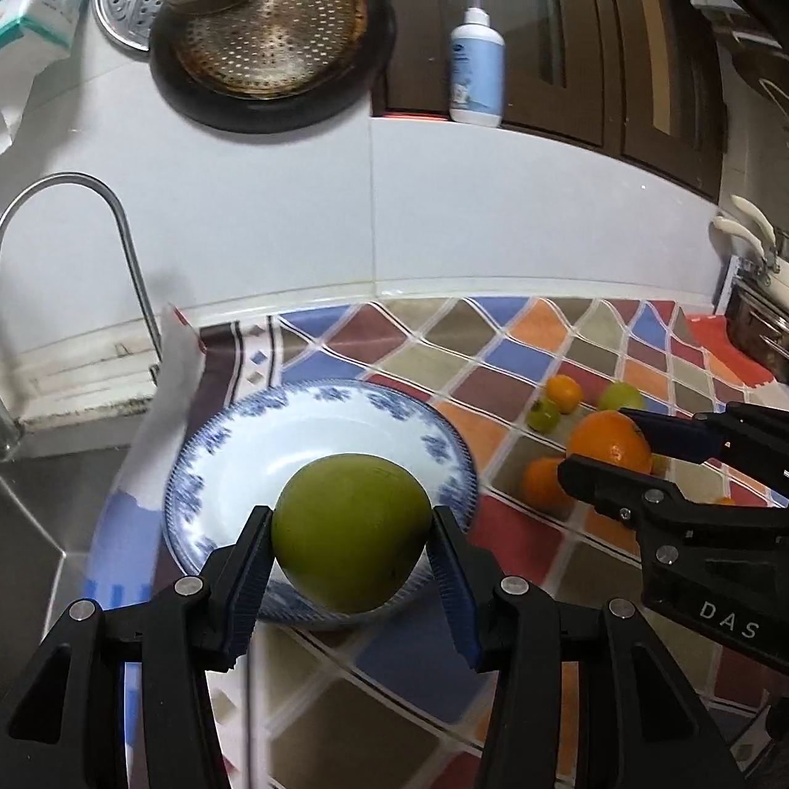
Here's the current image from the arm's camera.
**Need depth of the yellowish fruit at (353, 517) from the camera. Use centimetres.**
Roughly 9.3 centimetres.

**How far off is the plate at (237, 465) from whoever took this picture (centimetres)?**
Roughly 27.5 centimetres.

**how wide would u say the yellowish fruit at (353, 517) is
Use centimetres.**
Roughly 4.3 centimetres.

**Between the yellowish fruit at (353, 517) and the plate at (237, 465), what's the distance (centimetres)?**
Roughly 20.1 centimetres.

